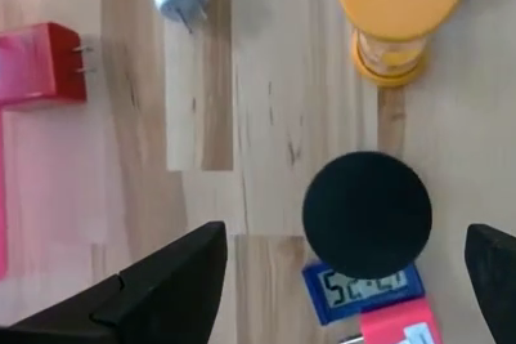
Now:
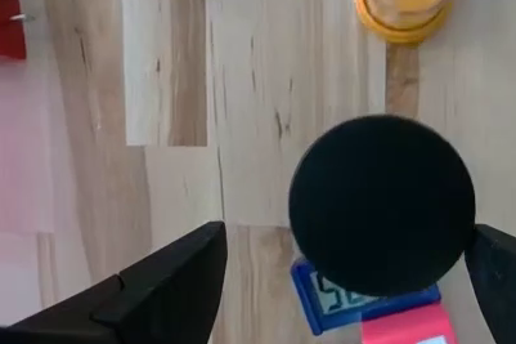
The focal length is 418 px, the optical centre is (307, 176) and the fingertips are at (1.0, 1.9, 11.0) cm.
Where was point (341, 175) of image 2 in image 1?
[336, 195]
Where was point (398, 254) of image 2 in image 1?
[376, 249]
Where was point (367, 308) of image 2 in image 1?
[365, 303]
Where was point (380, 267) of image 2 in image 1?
[364, 259]
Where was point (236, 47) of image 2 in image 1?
[256, 90]
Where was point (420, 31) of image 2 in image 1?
[404, 78]
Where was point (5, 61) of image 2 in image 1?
[70, 103]
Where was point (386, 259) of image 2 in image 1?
[368, 253]
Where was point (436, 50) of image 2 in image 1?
[418, 92]
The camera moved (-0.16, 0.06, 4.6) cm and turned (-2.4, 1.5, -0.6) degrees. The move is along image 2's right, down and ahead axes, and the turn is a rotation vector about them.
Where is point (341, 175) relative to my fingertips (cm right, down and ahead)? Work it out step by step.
In image 1: (336, 195)
Lens distortion: small
With the camera's turn undone = (336, 195) rotated by (2.4, -1.5, 0.6) degrees = (325, 178)
Parallax in x = 325 - 341 = -16 px
Pixels from centre = 325 - 307 = 18 px
Depth = (focal length * move right - pixels from centre * move ahead) / parallax = (418 * (-0.16) - 18 * 4.6) / (-16) = (-66.88 - 82.8) / (-16) = -149.68 / (-16) = 9.4 cm
Right of the camera = (x - centre x) * depth / focal length = (341 - 307) * 9.4 / 418 = 0.8 cm
Down from the camera = (y - centre y) * depth / focal length = (175 - 176) * 9.4 / 418 = 0.0 cm
Offset = (right, down, depth) - fingertips = (0.8, 0.0, 9.4) - (1.0, 1.9, 11.0) = (-0.2, -1.9, -1.6) cm
If I closed now, would that point be between the fingertips? no
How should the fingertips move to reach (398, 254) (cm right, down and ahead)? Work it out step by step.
In image 1: (376, 249)
Lens distortion: small
With the camera's turn undone = (376, 249) rotated by (2.4, -1.5, 0.6) degrees = (364, 231)
Parallax in x = 364 - 398 = -34 px
Pixels from centre = 364 - 307 = 57 px
Depth = (focal length * move right - pixels from centre * move ahead) / parallax = (418 * (-0.16) - 57 * 4.6) / (-34) = (-66.88 - 262.2) / (-34) = -329.08 / (-34) = 9.7 cm
Right of the camera = (x - centre x) * depth / focal length = (398 - 307) * 9.7 / 418 = 2.1 cm
Down from the camera = (y - centre y) * depth / focal length = (254 - 176) * 9.7 / 418 = 1.8 cm
Offset = (right, down, depth) - fingertips = (2.1, 1.8, 9.7) - (1.0, 1.9, 11.0) = (1.1, -0.1, -1.3) cm
If I closed now, would that point be between the fingertips? yes
